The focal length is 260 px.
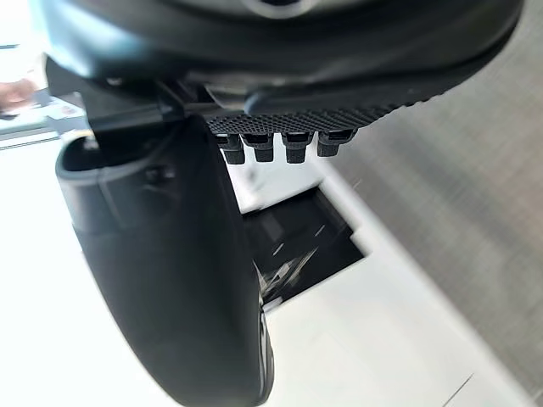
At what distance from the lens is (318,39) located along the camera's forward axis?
0.043m

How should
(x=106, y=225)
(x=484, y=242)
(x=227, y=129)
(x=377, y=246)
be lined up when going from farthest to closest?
(x=377, y=246), (x=484, y=242), (x=227, y=129), (x=106, y=225)

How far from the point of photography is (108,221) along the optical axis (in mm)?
45

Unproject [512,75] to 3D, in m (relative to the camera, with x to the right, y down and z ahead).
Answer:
(0.500, -0.278, 0.534)

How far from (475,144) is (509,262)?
1.027ft

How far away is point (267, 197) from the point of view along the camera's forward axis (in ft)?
1.578

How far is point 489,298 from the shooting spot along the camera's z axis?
2.367 feet

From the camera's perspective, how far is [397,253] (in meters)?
0.891

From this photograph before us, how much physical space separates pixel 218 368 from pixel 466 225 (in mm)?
846

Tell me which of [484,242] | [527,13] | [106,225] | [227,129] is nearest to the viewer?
[106,225]

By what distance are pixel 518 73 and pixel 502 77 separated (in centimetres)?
2.9

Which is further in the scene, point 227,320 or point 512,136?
point 512,136

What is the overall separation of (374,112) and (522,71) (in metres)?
0.699

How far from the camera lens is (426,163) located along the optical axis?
0.753m

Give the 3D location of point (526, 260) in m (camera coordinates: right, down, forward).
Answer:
(0.610, 0.130, 0.618)

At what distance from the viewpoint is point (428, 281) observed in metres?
0.857

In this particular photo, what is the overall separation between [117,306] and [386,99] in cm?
7.1

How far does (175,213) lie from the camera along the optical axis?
0.049 m

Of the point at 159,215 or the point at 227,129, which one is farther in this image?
the point at 227,129

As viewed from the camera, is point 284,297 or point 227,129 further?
point 284,297

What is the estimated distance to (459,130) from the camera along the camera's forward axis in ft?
2.148

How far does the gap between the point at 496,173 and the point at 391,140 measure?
0.293 m

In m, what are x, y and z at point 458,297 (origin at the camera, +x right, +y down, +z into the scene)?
(0.572, 0.281, 0.803)
